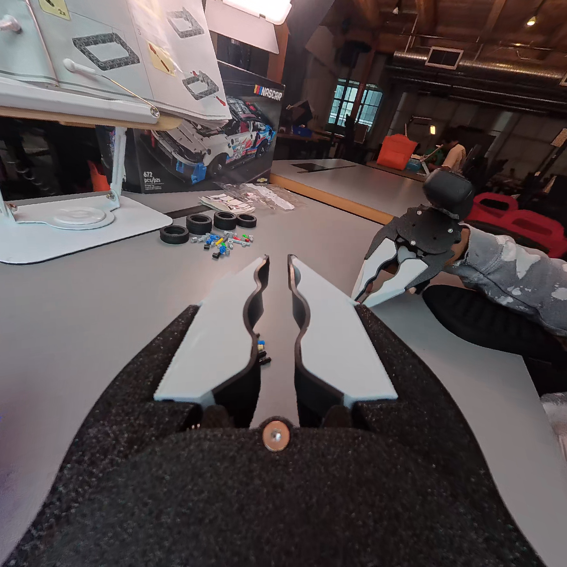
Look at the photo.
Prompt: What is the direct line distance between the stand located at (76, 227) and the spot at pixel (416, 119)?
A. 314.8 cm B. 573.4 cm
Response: B

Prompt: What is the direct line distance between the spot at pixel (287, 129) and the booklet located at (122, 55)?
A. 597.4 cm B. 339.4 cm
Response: B

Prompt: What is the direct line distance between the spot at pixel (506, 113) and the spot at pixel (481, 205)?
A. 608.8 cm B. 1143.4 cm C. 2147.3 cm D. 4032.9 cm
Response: A

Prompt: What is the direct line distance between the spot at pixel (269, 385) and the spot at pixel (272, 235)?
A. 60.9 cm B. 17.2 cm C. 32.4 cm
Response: C

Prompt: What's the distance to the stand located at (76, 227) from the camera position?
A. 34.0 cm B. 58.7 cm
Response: A

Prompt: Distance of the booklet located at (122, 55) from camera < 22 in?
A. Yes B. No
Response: A

